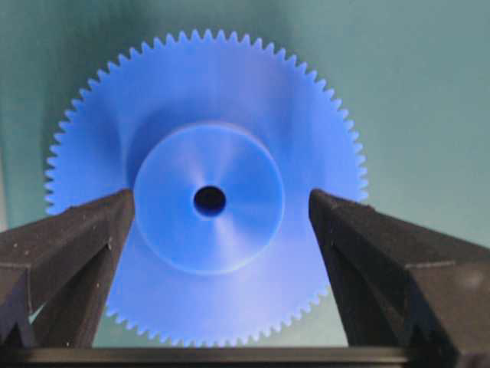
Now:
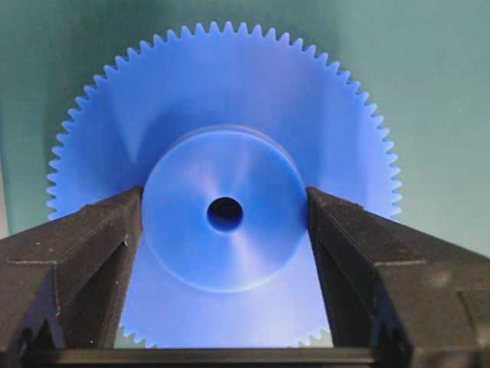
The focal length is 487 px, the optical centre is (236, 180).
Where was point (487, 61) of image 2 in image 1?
[438, 61]
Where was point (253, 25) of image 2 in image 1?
[229, 32]
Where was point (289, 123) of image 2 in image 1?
[263, 115]
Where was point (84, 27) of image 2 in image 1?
[78, 37]
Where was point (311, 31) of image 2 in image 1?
[281, 38]
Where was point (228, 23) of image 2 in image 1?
[208, 31]
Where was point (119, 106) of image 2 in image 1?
[111, 104]
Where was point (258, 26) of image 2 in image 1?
[234, 33]
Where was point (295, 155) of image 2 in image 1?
[270, 144]
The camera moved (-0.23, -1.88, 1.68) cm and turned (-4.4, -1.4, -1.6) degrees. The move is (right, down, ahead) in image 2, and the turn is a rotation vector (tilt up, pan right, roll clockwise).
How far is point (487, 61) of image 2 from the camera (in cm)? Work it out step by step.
Same point in image 1: (438, 61)
Lens distortion: small
Corrected for the turn = (438, 61) rotated by (4.4, 1.4, 1.6) degrees = (461, 25)
Parallax in y = 25 - 61 = -36 px
Pixels from centre = 25 - 180 = -155 px
Depth = (focal length * move down - pixels from centre * move ahead) / parallax = (487 * (-1.88) - (-155) * 1.68) / (-36) = (-915.56 - (-260.4)) / (-36) = -655.16 / (-36) = 18.2 cm
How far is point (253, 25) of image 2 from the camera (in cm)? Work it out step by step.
Same point in image 1: (229, 32)
Lens distortion: small
Corrected for the turn = (229, 32) rotated by (4.4, 1.4, 1.6) degrees = (246, -10)
Parallax in y = -10 - 25 = -35 px
Pixels from centre = -10 - 180 = -190 px
Depth = (focal length * move down - pixels from centre * move ahead) / parallax = (487 * (-1.88) - (-190) * 1.68) / (-35) = (-915.56 - (-319.2)) / (-35) = -596.36 / (-35) = 17.0 cm
